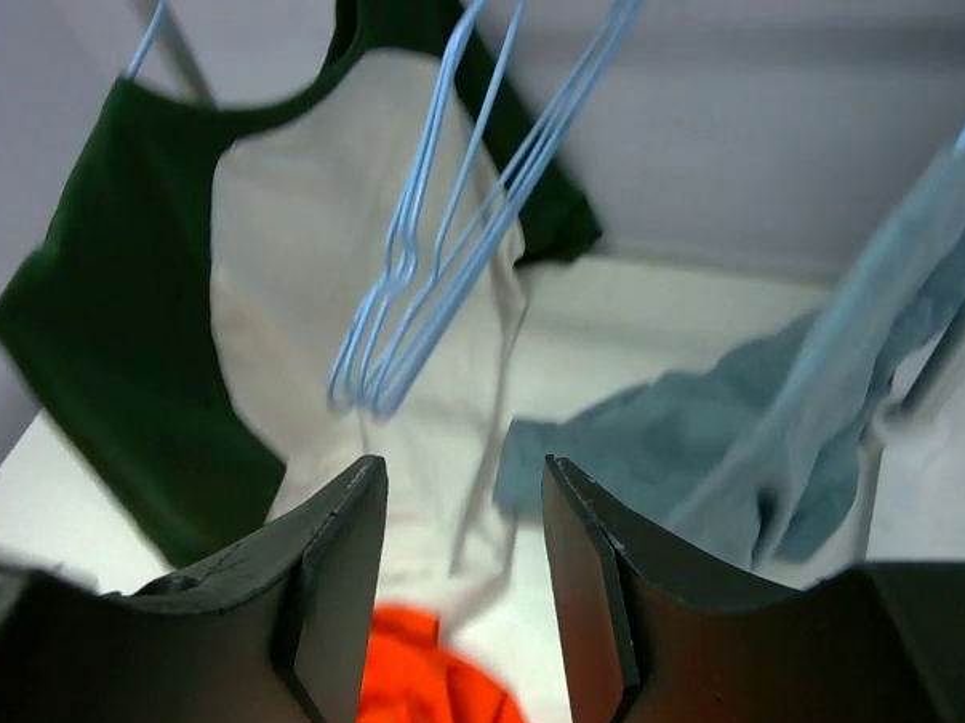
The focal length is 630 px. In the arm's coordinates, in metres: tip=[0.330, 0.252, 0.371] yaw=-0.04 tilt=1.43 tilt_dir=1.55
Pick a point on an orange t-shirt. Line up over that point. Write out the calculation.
Orange t-shirt: pixel (432, 712)
Going straight down, the gripper lands at: (555, 685)
Offset right in the picture: about -0.080 m
Offset up in the picture: about -0.021 m
Picture right, in the arm's axes = (cos(yaw), sin(yaw)) = (cos(-0.04), sin(-0.04)) = (0.999, -0.040)
Picture up, in the arm's axes = (-sin(yaw), cos(yaw)) = (0.040, 0.999)
Move = offset right * picture right + offset up * picture up = -0.080 * (0.999, -0.040) + (-0.021) * (0.040, 0.999) = (-0.081, -0.018) m
New position = tip + move = (0.330, 0.252) + (-0.081, -0.018) = (0.249, 0.234) m
Distance to move = sqrt((-0.081)^2 + (-0.018)^2) = 0.083 m
Lined up before moving (within 0.02 m)? 0.083 >= 0.02, so no
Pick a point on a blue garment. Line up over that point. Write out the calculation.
Blue garment: pixel (735, 455)
Going straight down, the gripper lands at: (555, 685)
Offset right in the picture: about 0.087 m
Offset up in the picture: about 0.044 m
Picture right, in the arm's axes = (cos(yaw), sin(yaw)) = (cos(-0.04), sin(-0.04)) = (0.999, -0.040)
Picture up, in the arm's axes = (-sin(yaw), cos(yaw)) = (0.040, 0.999)
Move = offset right * picture right + offset up * picture up = 0.087 * (0.999, -0.040) + 0.044 * (0.040, 0.999) = (0.089, 0.040) m
New position = tip + move = (0.330, 0.252) + (0.089, 0.040) = (0.419, 0.292) m
Distance to move = sqrt(0.089^2 + 0.040^2) = 0.098 m
Lined up before moving (within 0.02 m)? 0.098 >= 0.02, so no
